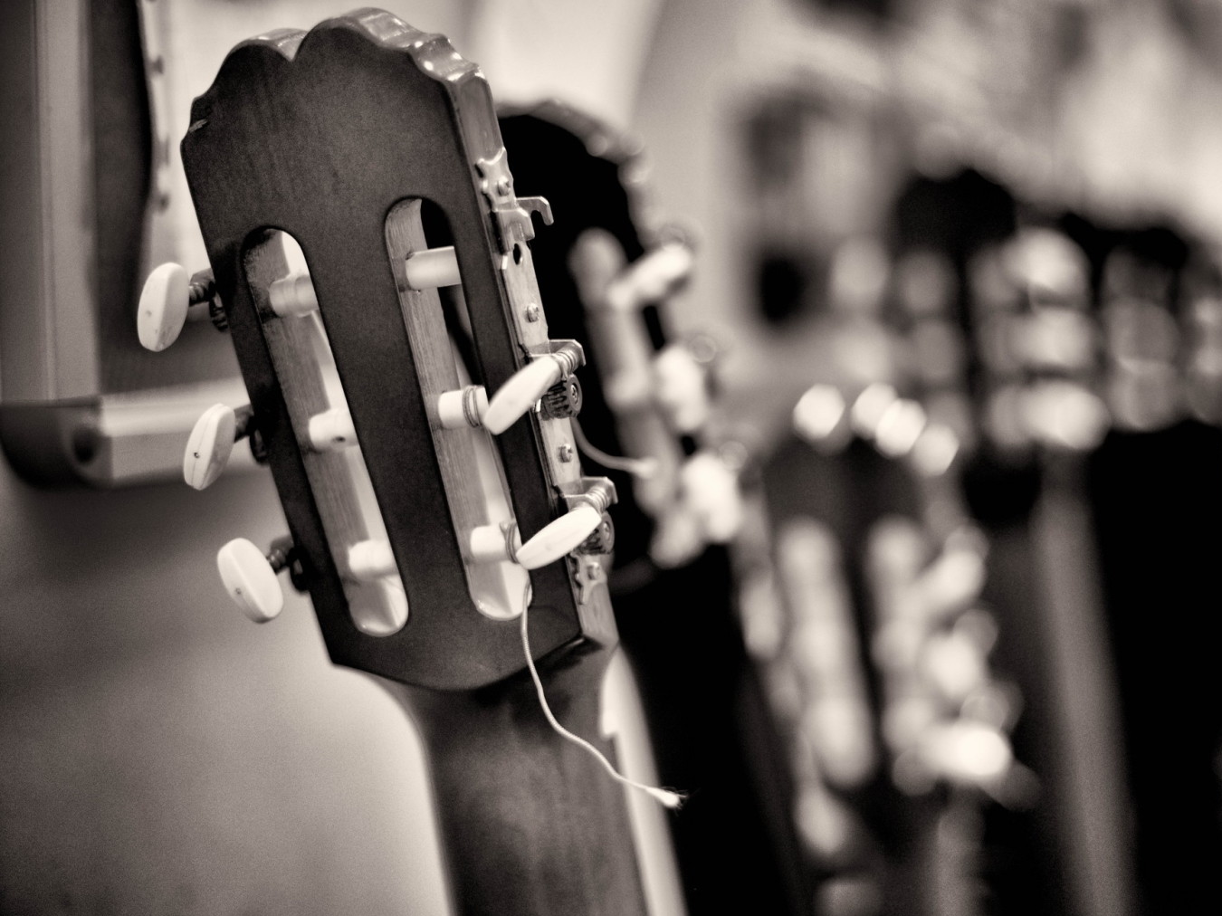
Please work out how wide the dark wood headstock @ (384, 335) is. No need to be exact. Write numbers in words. eight centimetres
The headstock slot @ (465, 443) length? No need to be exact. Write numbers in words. eleven centimetres
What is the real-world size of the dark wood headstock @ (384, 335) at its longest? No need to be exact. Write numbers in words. seventeen centimetres
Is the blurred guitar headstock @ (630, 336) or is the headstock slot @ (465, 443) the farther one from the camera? the blurred guitar headstock
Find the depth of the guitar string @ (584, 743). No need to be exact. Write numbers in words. thirty-four centimetres
